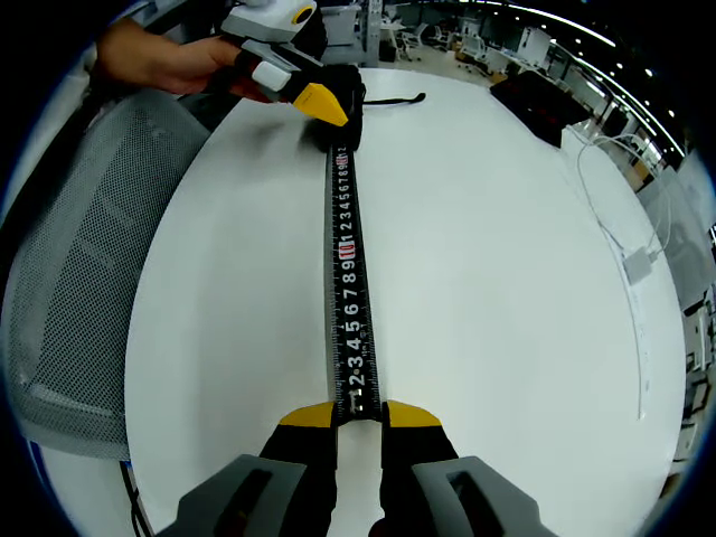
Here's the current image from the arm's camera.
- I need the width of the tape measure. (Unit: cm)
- 2.4 cm
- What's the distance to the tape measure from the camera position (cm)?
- 13.6 cm
